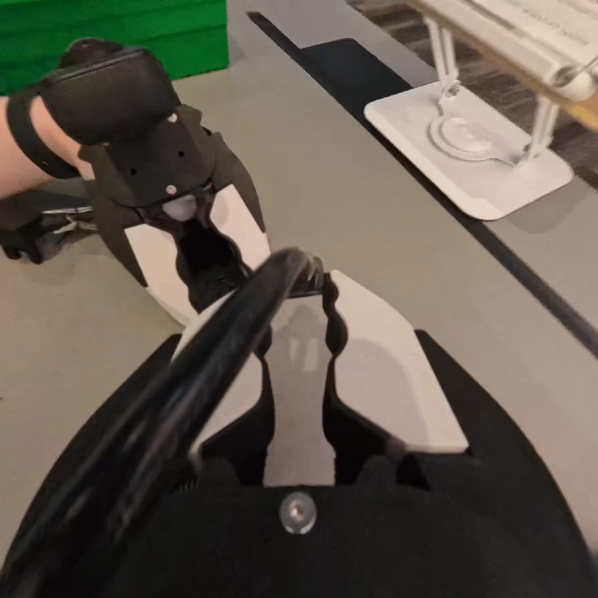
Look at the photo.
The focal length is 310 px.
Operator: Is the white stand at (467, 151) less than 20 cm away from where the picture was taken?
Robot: Nope.
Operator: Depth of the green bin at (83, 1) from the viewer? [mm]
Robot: The camera sees the green bin at (83, 1) at a depth of 315 mm.
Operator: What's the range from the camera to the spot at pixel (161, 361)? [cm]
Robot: The spot at pixel (161, 361) sits 8.6 cm from the camera.
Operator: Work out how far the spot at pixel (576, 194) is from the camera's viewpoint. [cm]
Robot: The z-distance from the camera to the spot at pixel (576, 194) is 35.1 cm.
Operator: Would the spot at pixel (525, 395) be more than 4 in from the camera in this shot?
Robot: Yep.
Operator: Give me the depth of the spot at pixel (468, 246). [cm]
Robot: From the viewpoint of this photo, the spot at pixel (468, 246) is 31.1 cm away.
